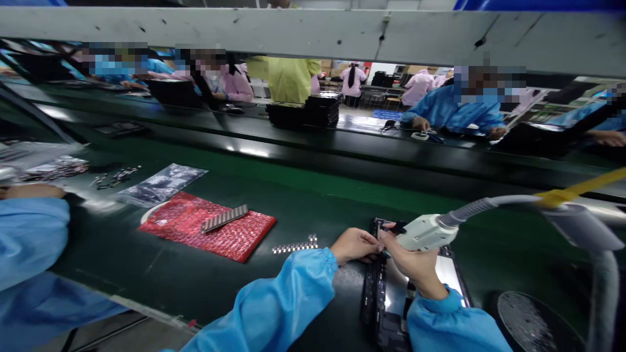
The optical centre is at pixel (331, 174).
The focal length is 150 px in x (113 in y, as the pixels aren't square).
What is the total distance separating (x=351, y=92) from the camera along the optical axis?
325.0cm

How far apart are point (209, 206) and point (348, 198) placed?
0.386m

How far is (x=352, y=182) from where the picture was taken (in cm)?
56.3

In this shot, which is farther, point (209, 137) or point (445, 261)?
point (209, 137)

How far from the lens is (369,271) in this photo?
31.1cm

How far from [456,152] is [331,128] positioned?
82.7 cm

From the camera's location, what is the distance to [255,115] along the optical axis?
106.1 centimetres

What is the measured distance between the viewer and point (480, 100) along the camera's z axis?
0.979 metres

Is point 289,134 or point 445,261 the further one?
point 289,134

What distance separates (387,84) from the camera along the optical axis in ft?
10.275

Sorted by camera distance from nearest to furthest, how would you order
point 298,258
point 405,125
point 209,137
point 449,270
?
point 298,258 → point 449,270 → point 209,137 → point 405,125

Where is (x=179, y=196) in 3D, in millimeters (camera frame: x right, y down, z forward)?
(-383, 72, 383)

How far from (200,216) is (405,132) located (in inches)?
44.80

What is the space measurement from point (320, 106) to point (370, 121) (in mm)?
426

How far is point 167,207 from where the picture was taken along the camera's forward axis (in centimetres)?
37.5

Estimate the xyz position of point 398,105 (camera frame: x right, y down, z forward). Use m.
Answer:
(1.489, -2.027, 3.342)

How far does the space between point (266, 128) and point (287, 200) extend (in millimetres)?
730

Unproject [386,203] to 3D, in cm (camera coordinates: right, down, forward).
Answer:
(16.5, 11.3, 44.5)

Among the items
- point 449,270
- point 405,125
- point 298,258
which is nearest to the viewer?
point 298,258

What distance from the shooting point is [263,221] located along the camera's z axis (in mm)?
373

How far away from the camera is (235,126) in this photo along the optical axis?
96.1 cm

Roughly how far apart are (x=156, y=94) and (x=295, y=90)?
38.75 inches
